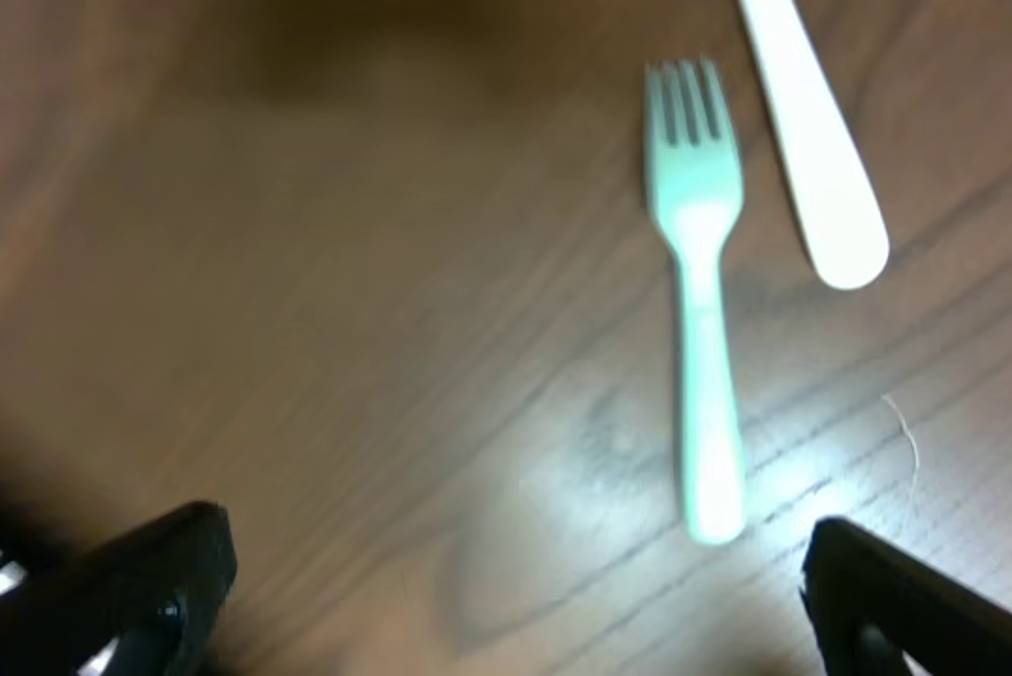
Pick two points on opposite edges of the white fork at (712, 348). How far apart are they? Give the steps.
Physical size ≈ 16.1 cm
Opposite edges: (681, 62), (734, 538)
Apparent size = √((734 - 681)² + (538 - 62)²) = 479 px
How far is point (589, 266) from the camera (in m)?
0.201
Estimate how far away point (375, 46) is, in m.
0.189
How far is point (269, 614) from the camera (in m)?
0.253
